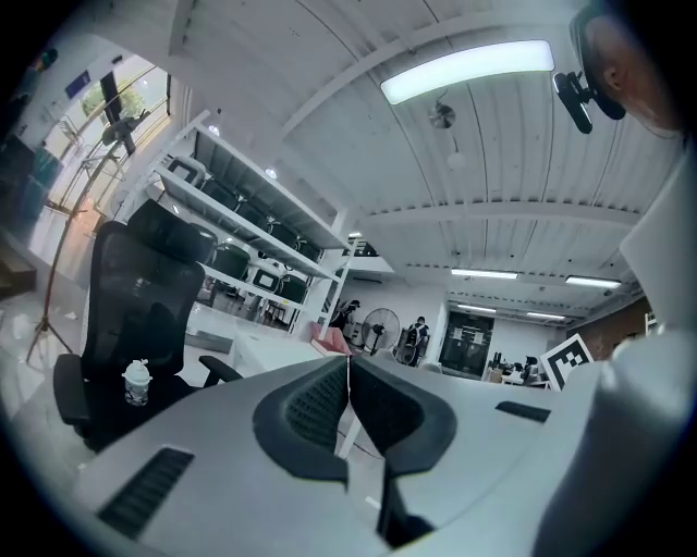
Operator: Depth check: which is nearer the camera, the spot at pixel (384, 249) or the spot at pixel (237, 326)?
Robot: the spot at pixel (237, 326)
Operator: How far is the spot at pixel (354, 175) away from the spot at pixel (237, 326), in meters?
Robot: ~2.6 metres
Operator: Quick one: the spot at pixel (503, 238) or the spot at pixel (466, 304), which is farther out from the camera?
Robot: the spot at pixel (466, 304)
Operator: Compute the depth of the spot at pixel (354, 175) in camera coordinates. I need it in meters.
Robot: ~2.4 metres
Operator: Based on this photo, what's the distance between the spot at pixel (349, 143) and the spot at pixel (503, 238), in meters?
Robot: ~3.0 metres
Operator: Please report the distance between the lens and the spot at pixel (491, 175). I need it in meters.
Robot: ~1.5 metres
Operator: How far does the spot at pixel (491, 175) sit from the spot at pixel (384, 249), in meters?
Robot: ~2.7 metres
